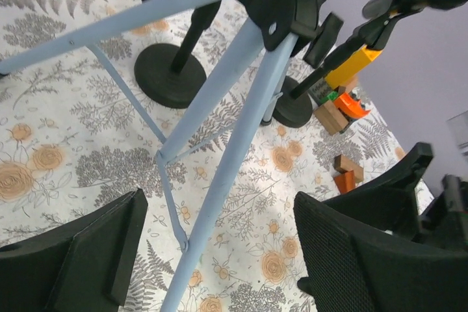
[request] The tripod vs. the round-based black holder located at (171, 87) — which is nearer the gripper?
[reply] tripod
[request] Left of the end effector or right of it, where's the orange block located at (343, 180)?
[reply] right
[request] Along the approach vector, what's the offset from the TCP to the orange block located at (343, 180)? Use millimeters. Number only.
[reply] 206
